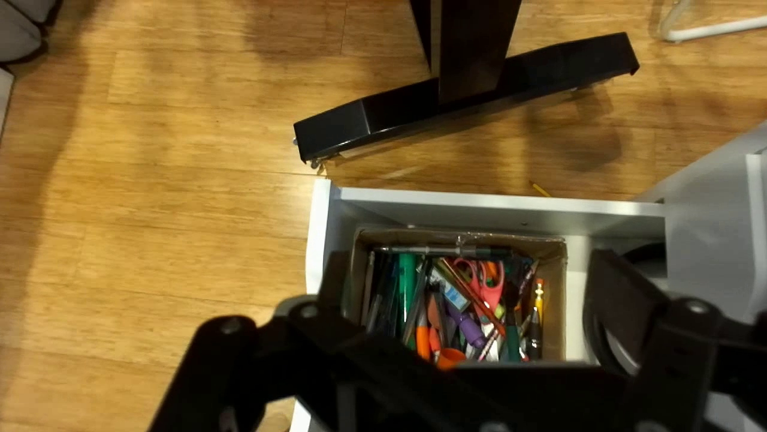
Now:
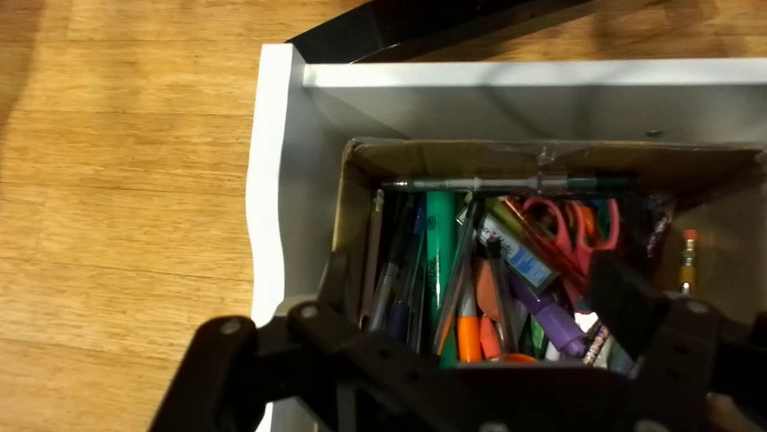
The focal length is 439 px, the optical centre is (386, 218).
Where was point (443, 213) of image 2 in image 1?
[409, 266]
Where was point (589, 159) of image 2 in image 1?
[485, 241]
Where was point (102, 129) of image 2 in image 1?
[136, 177]
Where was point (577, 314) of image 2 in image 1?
[482, 325]
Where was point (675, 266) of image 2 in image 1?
[533, 298]
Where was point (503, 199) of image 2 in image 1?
[442, 259]
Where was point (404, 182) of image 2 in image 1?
[386, 248]
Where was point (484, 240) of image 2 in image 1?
[431, 282]
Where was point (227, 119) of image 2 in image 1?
[242, 173]
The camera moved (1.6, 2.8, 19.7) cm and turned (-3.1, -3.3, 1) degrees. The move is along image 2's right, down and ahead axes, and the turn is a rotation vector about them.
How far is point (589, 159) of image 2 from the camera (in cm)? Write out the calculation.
Same point in image 1: (485, 241)
Lens distortion: small
With the camera's turn undone = (485, 241) rotated by (3.1, 3.3, -1) degrees = (512, 215)
Shift in x = 512 - 589 = -77 px
Pixels from centre = 512 - 386 = 126 px
Depth = (focal length * move right - pixels from centre * move ahead) / shift = (439 * 1.6 - 126 * 19.7) / (-77) = (702.4 - 2482.2) / (-77) = -1779.8 / (-77) = 23.1 cm
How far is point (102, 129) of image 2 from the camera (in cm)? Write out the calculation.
Same point in image 1: (136, 177)
Lens distortion: small
With the camera's turn undone = (136, 177) rotated by (3.1, 3.3, -1) degrees = (166, 159)
Shift in x = 166 - 102 = 64 px
Pixels from centre = 166 - 386 = -220 px
Depth = (focal length * move right - pixels from centre * move ahead) / shift = (439 * 1.6 - (-220) * 19.7) / 64 = (702.4 - (-4334)) / 64 = 5036.4 / 64 = 78.7 cm
